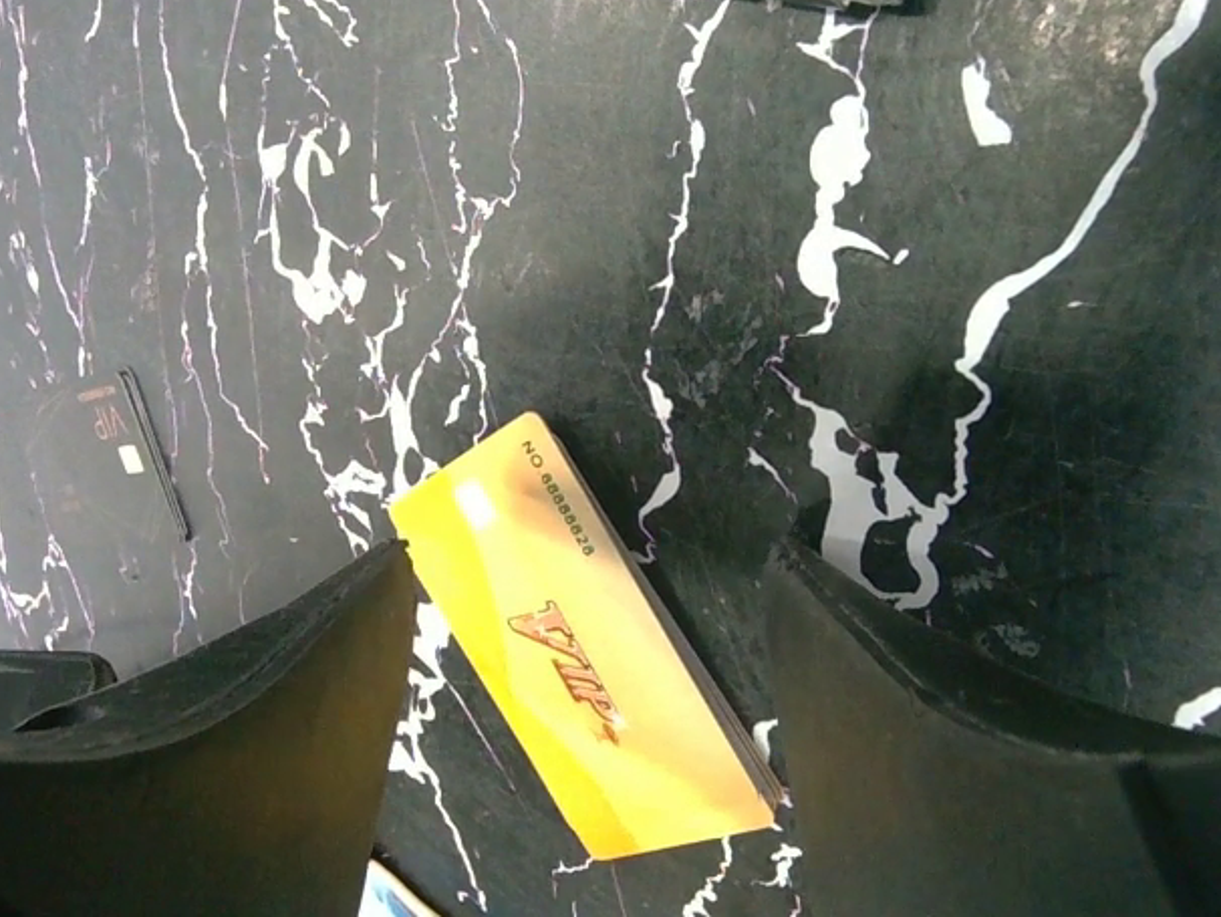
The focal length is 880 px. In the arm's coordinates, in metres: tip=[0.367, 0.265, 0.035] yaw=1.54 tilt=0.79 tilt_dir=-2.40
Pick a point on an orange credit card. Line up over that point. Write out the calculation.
Orange credit card: pixel (629, 730)
Spot straight below the gripper: (648, 514)
Offset right in the picture ≈ -0.001 m
Offset up in the picture ≈ -0.046 m
Picture right, in the arm's axes = (cos(yaw), sin(yaw)) = (cos(1.54), sin(1.54)) = (0.031, 1.000)
Picture up, in the arm's axes = (-sin(yaw), cos(yaw)) = (-1.000, 0.031)
Move = offset right * picture right + offset up * picture up = -0.001 * (0.031, 1.000) + (-0.046) * (-1.000, 0.031) = (0.046, -0.002) m
New position = tip + move = (0.367, 0.265) + (0.046, -0.002) = (0.413, 0.263) m
Length of the move = sqrt(0.046^2 + (-0.002)^2) = 0.046 m
Lined up to begin with (within 0.02 m)? 0.046 >= 0.02, so no
